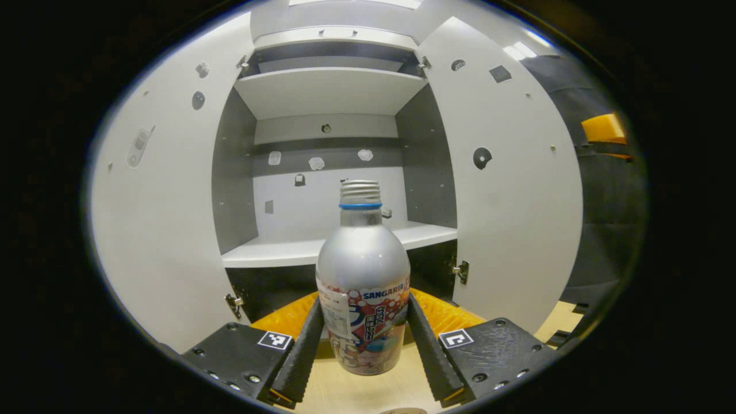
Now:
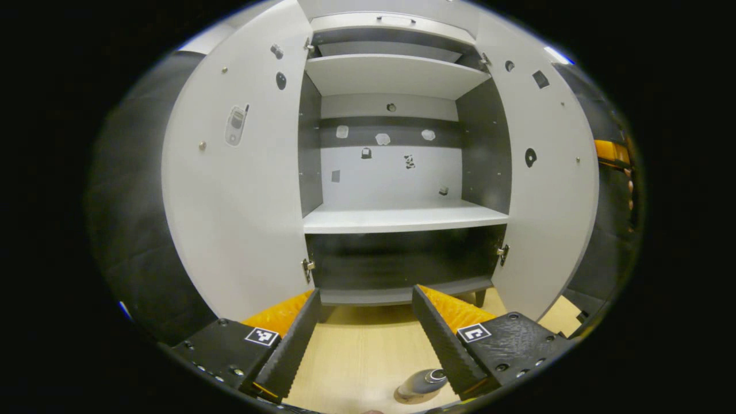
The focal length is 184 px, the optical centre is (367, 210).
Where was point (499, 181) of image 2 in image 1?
[444, 194]
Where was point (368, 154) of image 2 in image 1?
[301, 181]
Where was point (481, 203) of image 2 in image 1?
[428, 221]
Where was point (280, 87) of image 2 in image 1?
[196, 107]
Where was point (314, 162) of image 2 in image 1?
[246, 193]
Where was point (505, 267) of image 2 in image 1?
[468, 284]
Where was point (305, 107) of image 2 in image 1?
[233, 131]
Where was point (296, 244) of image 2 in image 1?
[216, 278]
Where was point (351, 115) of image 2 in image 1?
[285, 139]
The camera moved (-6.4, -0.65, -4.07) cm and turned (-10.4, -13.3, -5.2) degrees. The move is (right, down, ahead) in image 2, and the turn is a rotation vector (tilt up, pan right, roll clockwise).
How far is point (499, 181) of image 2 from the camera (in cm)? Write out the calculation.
Match in image 1: (444, 194)
Lens distortion: too large to triangulate
Depth ≈ 37.5 cm
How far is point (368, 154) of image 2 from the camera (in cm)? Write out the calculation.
Match in image 1: (301, 181)
Lens distortion: too large to triangulate
Depth ≈ 56.2 cm
